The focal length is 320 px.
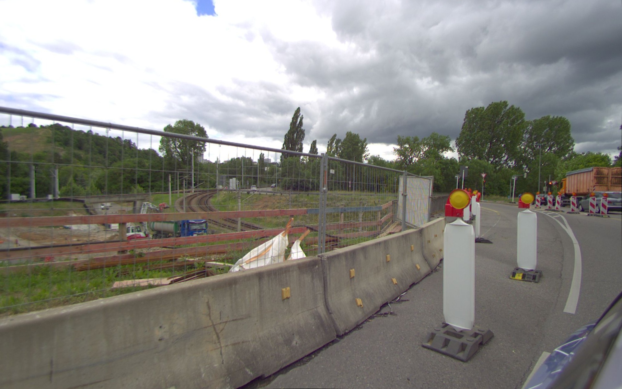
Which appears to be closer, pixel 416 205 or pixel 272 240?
pixel 272 240

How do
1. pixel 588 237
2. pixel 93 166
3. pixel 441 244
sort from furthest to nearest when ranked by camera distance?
pixel 588 237 → pixel 441 244 → pixel 93 166

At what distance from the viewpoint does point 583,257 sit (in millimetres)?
7602

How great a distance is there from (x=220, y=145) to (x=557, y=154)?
91.3 metres

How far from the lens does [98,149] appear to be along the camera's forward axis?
2317mm

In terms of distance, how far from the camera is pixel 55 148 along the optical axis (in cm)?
219

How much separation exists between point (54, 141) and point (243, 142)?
1.55m

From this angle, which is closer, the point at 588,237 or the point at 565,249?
the point at 565,249

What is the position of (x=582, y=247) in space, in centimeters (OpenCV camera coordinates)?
(774, 153, 903)

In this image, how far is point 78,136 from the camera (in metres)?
2.25

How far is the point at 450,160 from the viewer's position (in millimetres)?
79959

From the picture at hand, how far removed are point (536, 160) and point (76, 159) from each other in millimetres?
93409

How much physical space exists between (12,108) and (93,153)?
0.50 metres

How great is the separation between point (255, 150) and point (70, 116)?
1623 millimetres

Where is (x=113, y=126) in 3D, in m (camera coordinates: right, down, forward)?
(-1.45, -0.46, 2.41)

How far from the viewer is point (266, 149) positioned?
11.4 feet

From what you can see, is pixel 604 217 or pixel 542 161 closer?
pixel 604 217

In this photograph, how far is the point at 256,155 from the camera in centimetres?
340

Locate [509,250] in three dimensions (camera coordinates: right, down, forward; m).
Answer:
(5.38, 1.53, 8.54)

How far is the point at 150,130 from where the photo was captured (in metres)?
2.61

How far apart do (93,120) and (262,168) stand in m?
1.62

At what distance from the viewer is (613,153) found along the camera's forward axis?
42617 mm

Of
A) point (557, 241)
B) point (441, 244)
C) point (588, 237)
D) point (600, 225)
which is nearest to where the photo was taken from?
point (441, 244)
